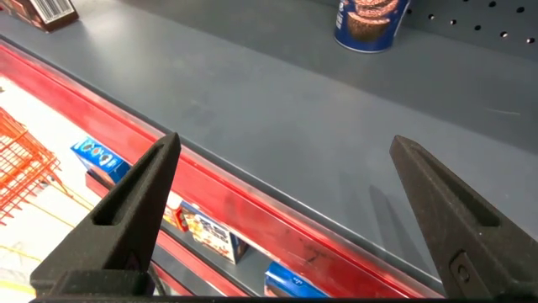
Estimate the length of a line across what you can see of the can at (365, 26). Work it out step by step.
Actual size ≈ 6.8 cm
Edges: (335, 26), (398, 26)
Apparent size = 398 − 335 = 63 px
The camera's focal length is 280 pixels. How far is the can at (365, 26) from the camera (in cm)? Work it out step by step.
Distance from the camera = focal length × actual size / apparent size = 280 × 6.8 / 63 = 30.2 cm
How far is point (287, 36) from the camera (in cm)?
32.6
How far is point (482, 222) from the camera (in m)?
0.08
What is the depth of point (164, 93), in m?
0.25
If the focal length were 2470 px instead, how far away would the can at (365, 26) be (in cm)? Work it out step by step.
Distance from the camera = focal length × actual size / apparent size = 2470 × 6.8 / 63 = 266.6 cm
